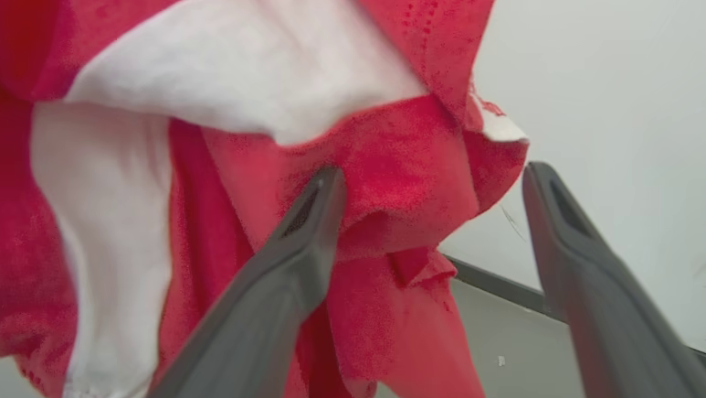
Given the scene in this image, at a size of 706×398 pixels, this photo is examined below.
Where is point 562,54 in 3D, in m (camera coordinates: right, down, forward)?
(0.233, -0.161, 0.466)

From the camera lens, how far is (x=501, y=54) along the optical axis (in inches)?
20.52

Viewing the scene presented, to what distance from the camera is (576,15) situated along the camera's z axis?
17.09 inches

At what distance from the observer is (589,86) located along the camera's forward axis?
460mm

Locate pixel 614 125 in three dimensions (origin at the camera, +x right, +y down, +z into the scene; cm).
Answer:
(28.8, -8.0, 46.1)

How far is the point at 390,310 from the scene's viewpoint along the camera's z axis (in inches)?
5.45

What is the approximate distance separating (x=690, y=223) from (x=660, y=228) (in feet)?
0.11

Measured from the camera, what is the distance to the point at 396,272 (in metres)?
0.14

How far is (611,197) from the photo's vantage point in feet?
1.66

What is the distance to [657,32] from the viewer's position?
385 mm

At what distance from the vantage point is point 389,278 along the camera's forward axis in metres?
0.14

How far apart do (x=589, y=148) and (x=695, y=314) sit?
9.36 inches

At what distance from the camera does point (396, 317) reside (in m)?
0.14

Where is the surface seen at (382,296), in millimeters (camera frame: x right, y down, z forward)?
(9, 29, 136)
